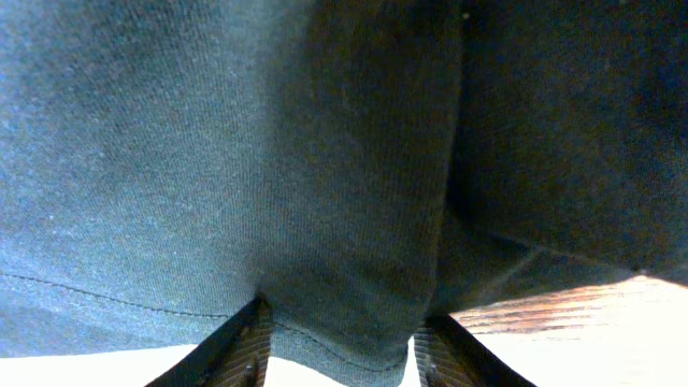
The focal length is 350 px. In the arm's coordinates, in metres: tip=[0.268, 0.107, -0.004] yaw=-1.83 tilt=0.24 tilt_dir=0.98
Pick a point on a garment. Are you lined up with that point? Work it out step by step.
Garment: pixel (398, 162)
Going straight down, the gripper lands at: (341, 315)
Offset right in the picture ≈ 0.013 m
Offset up in the picture ≈ 0.046 m
Picture right, in the arm's axes = (cos(yaw), sin(yaw)) = (cos(-1.83), sin(-1.83)) = (-0.256, -0.967)
Picture up, in the arm's axes = (-sin(yaw), cos(yaw)) = (0.967, -0.256)
Move = offset right * picture right + offset up * picture up = 0.013 * (-0.256, -0.967) + 0.046 * (0.967, -0.256) = (0.041, -0.024) m
New position = tip + move = (0.268, 0.107) + (0.041, -0.024) = (0.309, 0.083) m
Distance to move = sqrt(0.041^2 + (-0.024)^2) = 0.048 m
Lined up (within 0.02 m)? 0.048 >= 0.02, so no
